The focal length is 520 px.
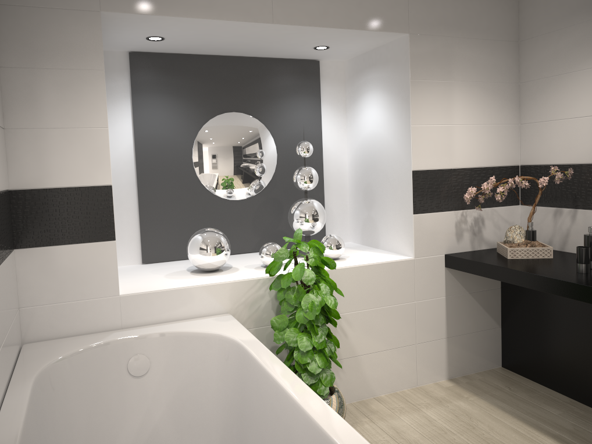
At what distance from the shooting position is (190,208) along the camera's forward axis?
3.54m

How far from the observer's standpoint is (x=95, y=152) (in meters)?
2.51

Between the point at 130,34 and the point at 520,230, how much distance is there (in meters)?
2.63

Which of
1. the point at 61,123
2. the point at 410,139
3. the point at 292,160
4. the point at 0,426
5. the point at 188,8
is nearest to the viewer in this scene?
the point at 0,426

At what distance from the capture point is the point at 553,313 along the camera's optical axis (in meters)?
3.20

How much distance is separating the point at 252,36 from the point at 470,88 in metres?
1.46

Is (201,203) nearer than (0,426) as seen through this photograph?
No

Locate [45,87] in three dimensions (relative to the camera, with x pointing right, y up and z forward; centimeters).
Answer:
(-118, 63, 240)

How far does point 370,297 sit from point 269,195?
42.5 inches

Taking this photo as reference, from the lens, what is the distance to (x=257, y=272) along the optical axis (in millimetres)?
3051

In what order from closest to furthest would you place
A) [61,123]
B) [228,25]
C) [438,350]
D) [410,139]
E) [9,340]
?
[9,340], [61,123], [228,25], [410,139], [438,350]

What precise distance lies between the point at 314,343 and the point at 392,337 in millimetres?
833

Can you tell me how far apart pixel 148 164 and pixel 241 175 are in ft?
2.09

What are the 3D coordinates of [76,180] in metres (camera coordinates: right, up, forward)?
(-1.06, 0.20, 2.49)

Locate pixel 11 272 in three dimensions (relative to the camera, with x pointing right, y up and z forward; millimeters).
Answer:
(-1259, -221, 2293)

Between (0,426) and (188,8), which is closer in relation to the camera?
(0,426)

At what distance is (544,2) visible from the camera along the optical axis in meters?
3.27

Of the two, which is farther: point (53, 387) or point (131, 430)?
point (131, 430)

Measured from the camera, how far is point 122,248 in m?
3.41

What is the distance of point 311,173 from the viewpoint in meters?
3.44

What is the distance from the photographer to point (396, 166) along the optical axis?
3.38 meters

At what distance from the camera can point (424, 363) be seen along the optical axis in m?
3.39

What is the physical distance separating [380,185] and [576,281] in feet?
4.67
